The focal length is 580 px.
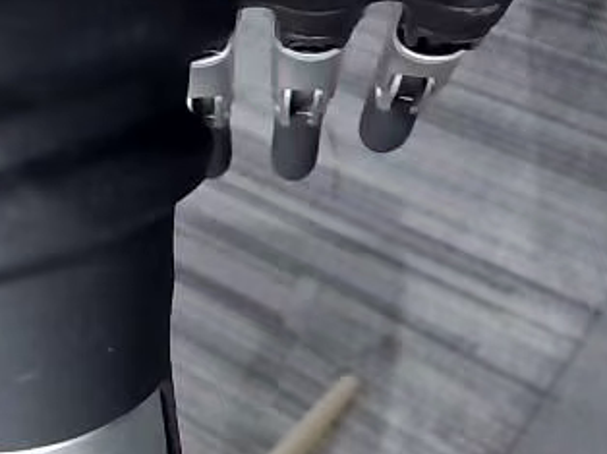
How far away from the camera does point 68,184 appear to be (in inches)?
2.04

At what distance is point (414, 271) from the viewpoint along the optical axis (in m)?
0.657

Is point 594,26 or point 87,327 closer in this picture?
point 87,327

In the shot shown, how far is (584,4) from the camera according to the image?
567mm

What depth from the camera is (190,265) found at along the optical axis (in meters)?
0.749

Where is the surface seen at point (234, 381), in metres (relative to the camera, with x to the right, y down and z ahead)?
(-0.091, 0.207, 0.766)

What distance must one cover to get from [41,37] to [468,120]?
597mm

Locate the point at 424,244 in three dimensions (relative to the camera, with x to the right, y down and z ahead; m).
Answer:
(0.123, 0.020, 0.648)

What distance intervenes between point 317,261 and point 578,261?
0.833 ft

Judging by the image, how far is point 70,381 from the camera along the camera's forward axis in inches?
2.22

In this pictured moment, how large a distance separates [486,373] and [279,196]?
297 mm

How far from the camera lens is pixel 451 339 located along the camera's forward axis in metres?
0.659

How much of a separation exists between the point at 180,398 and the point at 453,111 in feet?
1.670

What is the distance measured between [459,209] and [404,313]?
126 millimetres

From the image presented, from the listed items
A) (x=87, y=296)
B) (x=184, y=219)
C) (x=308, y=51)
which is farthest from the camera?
(x=184, y=219)

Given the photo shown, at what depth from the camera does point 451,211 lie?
2.077ft

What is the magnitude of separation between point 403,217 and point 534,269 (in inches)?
5.29

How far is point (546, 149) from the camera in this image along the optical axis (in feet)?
1.957

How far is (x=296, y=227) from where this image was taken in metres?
0.690

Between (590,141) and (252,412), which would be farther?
(252,412)

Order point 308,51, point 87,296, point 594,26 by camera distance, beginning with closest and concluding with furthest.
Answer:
point 87,296 → point 308,51 → point 594,26

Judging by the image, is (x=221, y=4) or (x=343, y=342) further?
(x=343, y=342)

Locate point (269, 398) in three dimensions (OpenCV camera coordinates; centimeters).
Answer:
(-4.4, 22.6, 75.4)
